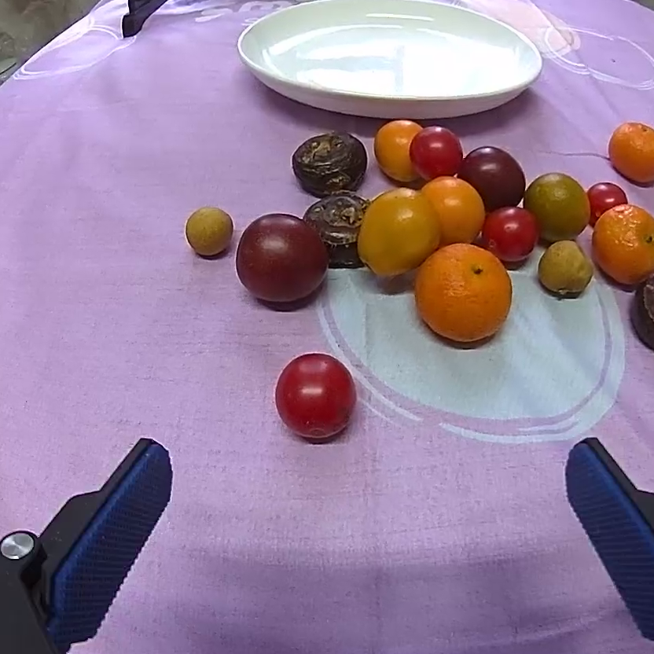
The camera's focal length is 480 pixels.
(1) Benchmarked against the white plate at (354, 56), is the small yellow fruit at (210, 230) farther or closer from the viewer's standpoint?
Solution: closer
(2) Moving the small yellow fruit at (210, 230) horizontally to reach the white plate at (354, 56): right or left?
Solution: right
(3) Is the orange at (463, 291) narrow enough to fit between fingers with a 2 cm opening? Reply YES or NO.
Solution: NO
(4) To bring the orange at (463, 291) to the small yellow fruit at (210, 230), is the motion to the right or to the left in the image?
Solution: left
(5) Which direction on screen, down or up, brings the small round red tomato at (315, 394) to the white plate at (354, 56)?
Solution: up
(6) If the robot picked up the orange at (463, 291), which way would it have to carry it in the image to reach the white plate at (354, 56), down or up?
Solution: up
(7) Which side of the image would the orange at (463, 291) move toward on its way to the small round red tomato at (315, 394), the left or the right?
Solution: left
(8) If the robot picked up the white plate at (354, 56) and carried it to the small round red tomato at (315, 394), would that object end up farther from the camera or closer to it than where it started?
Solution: closer
